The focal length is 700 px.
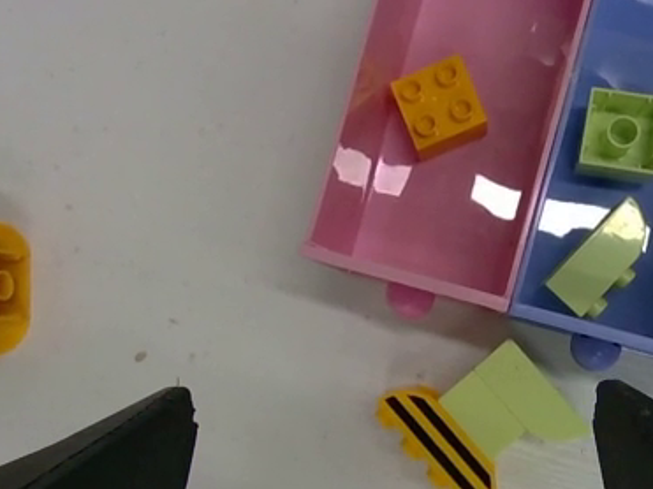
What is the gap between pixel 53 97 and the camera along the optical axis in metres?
0.354

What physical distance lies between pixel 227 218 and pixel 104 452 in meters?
0.223

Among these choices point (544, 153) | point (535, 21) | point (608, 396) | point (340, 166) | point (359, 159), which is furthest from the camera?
point (535, 21)

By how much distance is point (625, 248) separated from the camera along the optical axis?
256mm

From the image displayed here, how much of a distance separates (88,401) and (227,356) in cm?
6.9

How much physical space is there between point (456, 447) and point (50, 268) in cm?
20.7

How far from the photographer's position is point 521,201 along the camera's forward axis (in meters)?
0.297

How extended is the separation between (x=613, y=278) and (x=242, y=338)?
0.163 meters

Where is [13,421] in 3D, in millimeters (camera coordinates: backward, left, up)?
(-337, 145, -83)

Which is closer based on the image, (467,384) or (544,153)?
(544,153)

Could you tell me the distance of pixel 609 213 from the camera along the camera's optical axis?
26.1 cm

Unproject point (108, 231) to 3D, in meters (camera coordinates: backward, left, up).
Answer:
(-0.339, 0.100, 0.005)

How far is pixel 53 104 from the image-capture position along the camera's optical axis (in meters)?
0.353

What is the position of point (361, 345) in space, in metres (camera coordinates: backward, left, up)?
(-0.308, -0.016, -0.045)

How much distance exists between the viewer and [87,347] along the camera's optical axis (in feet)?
1.096

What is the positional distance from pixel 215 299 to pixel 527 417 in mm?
149

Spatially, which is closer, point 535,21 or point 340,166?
point 340,166

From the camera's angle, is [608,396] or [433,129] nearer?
[608,396]

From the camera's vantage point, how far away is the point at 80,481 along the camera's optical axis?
102 millimetres

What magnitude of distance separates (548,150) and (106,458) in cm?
17.6

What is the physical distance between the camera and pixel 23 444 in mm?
335

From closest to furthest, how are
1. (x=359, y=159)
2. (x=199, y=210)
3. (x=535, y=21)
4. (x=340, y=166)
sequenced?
(x=340, y=166) → (x=359, y=159) → (x=535, y=21) → (x=199, y=210)

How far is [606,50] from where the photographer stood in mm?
299
